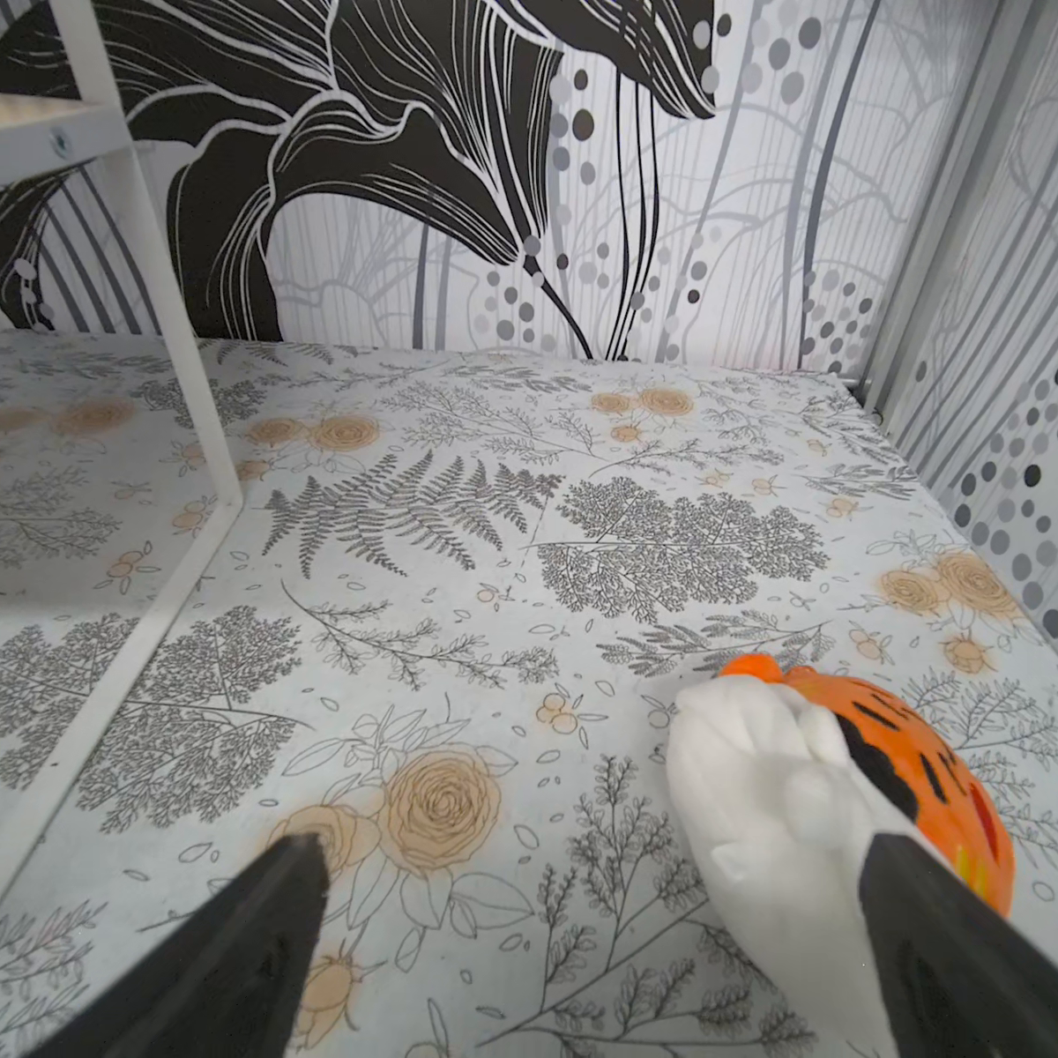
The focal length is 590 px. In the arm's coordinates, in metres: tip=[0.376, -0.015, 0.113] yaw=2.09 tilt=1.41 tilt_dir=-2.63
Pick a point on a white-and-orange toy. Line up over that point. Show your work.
White-and-orange toy: pixel (754, 796)
Where the gripper would land: below the picture
Gap right in the picture ~ 0.043 m
Gap up in the picture ~ 0.037 m
Picture right, in the arm's axes = (cos(yaw), sin(yaw)) = (cos(2.09), sin(2.09)) = (-0.496, 0.868)
Picture up, in the arm's axes = (-sin(yaw), cos(yaw)) = (-0.868, -0.496)
Move = gap right * picture right + gap up * picture up = 0.043 * (-0.496, 0.868) + 0.037 * (-0.868, -0.496) = (-0.053, 0.019) m
New position = tip + move = (0.376, -0.015) + (-0.053, 0.019) = (0.323, 0.004) m
Distance to move = sqrt((-0.053)**2 + 0.019**2) = 0.056 m
Lined up already (within 0.02 m)? 0.056 >= 0.02, so no
